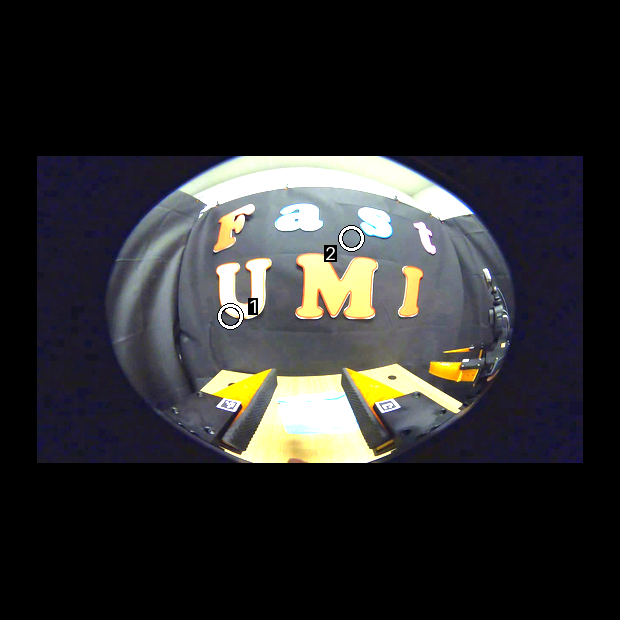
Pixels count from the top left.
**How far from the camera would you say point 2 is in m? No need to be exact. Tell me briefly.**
0.57 metres or so.

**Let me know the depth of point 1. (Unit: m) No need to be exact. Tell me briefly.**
0.63 metres or so.

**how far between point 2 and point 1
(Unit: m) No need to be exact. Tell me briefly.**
Close to 0.77 metres.

